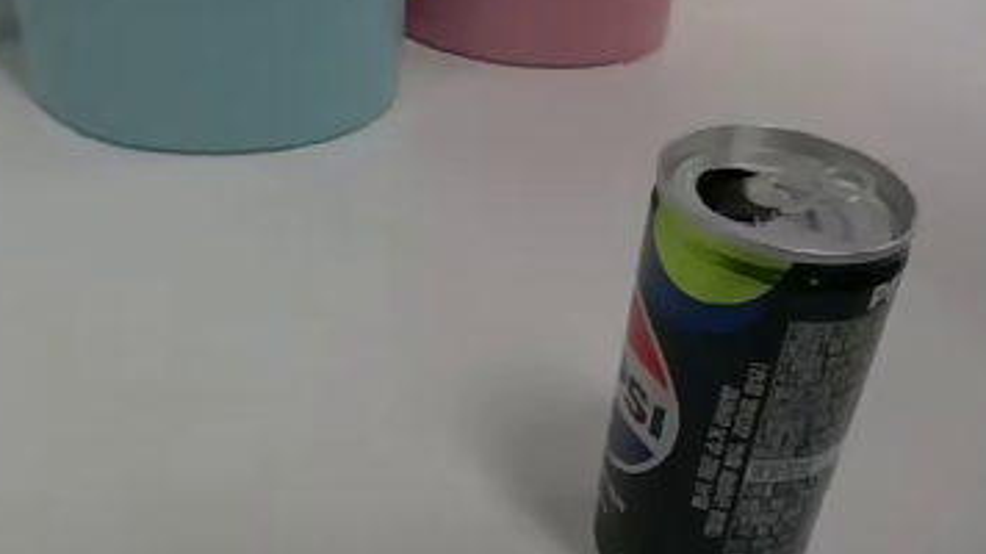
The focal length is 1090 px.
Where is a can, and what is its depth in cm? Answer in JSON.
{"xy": [760, 297], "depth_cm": 20.0}
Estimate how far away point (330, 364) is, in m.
0.319
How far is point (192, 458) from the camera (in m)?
0.282
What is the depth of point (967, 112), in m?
0.526
